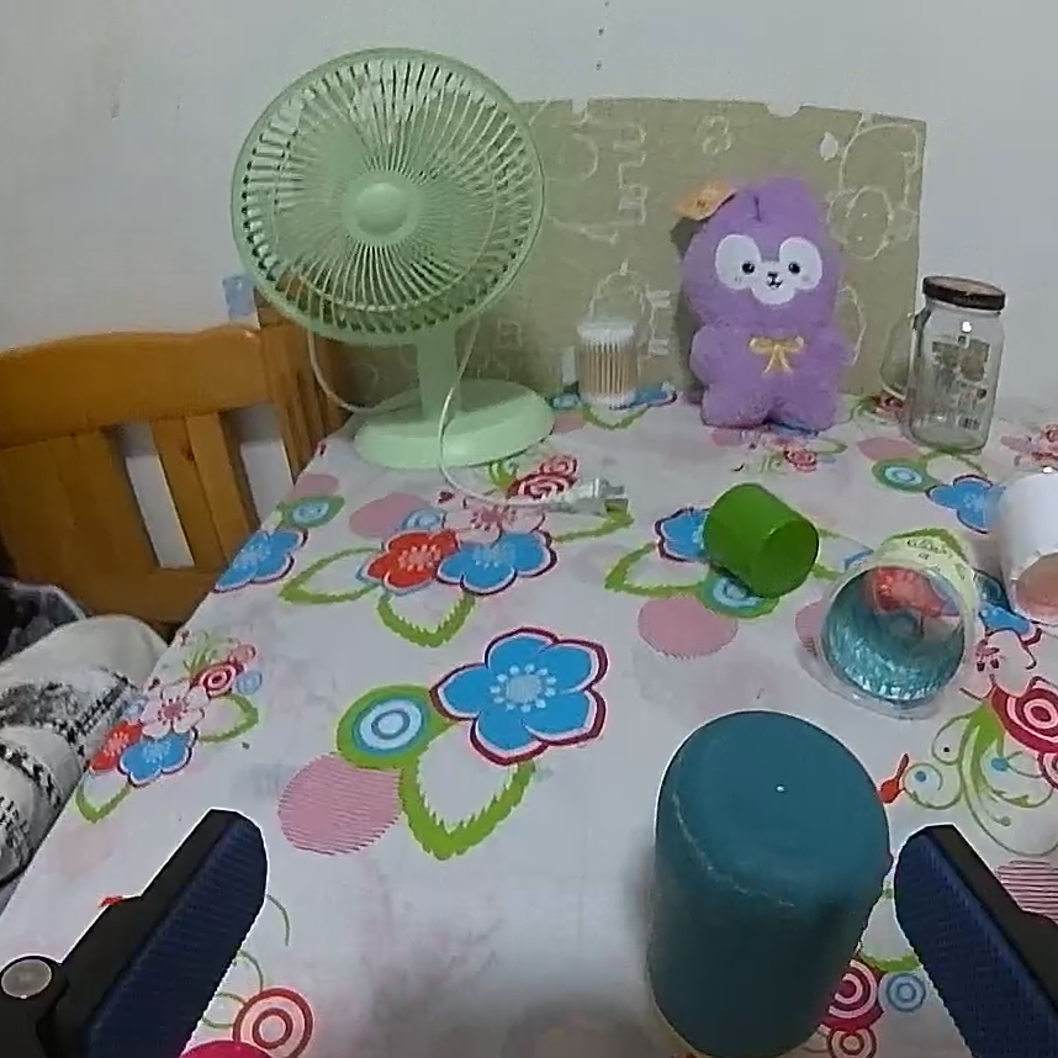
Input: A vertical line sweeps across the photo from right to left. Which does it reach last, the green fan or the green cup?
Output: the green fan
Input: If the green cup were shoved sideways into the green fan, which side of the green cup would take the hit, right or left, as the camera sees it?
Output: left
